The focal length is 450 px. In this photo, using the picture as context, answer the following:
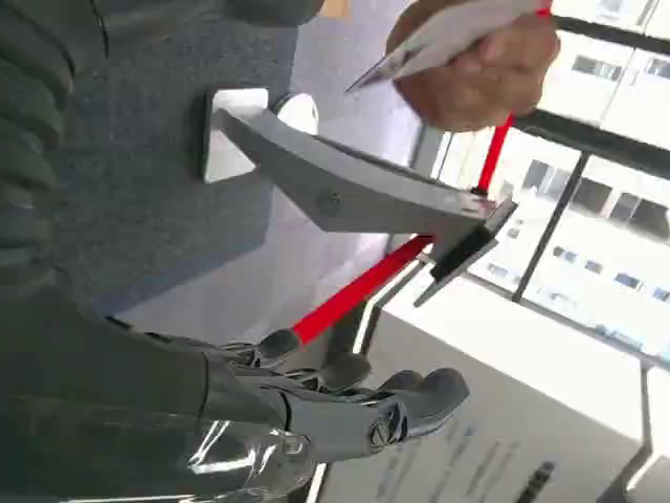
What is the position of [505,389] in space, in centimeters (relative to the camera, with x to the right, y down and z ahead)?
(119.9, 97.0, 312.5)

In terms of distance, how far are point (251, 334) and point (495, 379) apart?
68.48 inches

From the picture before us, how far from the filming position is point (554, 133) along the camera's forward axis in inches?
130.54

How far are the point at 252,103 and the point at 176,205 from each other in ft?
1.593

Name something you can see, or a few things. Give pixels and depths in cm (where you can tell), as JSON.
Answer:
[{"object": "sensor", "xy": [349, 190], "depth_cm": 139.9}, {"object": "card", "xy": [439, 37]}]

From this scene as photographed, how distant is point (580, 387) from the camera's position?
3084 millimetres

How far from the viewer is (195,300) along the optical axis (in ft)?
6.706

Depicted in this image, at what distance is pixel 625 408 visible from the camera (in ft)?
9.786

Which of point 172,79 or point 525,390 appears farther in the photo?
point 525,390

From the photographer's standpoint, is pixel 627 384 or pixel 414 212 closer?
pixel 414 212

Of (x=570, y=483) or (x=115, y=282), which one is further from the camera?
(x=570, y=483)

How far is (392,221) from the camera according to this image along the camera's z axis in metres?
1.367

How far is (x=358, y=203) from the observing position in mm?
1402

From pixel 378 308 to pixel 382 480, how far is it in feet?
4.959

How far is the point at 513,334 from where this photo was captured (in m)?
3.481

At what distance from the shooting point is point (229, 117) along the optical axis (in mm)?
1611

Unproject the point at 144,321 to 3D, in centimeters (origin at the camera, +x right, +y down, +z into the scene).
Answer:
(-74.3, 27.3, 180.0)

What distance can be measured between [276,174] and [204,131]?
31.8 centimetres
